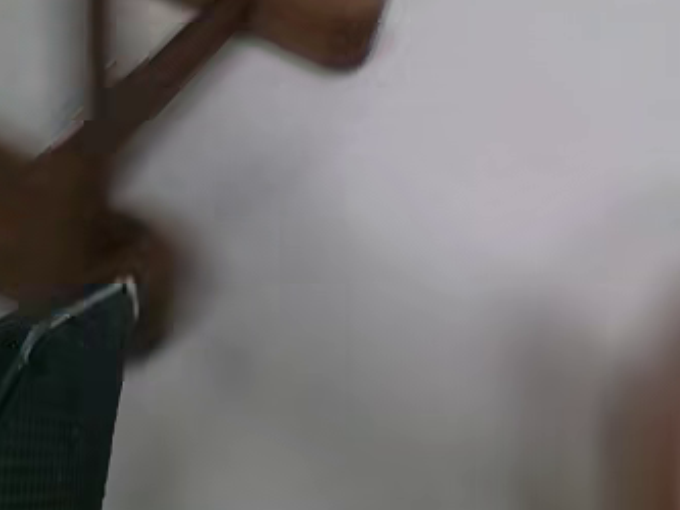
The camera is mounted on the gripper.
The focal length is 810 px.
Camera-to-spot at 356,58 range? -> Approximately 209 mm.
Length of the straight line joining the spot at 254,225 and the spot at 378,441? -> Approximately 52 mm.
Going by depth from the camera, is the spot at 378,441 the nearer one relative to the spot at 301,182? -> Yes.
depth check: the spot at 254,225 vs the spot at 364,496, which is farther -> The spot at 254,225.
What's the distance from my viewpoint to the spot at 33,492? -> Approximately 71 mm.
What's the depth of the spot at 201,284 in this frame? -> Approximately 157 mm.
